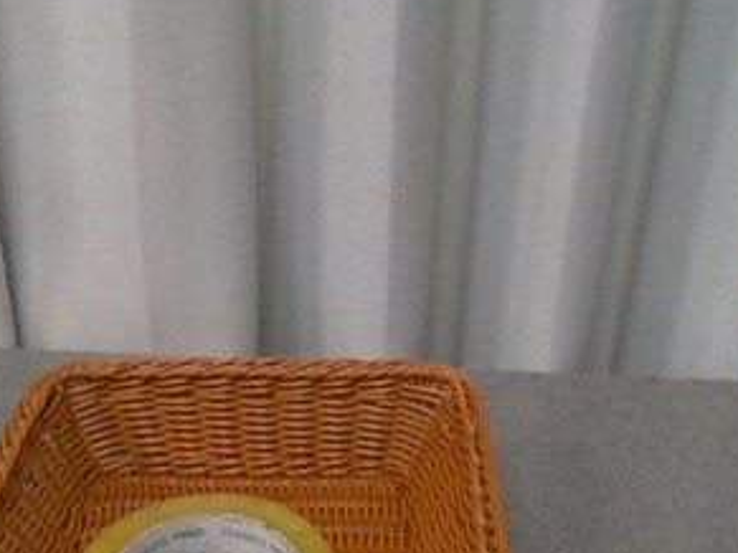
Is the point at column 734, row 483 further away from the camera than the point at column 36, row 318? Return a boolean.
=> False
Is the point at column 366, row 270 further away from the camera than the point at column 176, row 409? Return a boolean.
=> True
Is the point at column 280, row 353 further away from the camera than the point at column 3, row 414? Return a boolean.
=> True
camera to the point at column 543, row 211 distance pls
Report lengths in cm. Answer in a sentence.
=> The estimated depth of the point at column 543, row 211 from the camera is 66.5 centimeters.
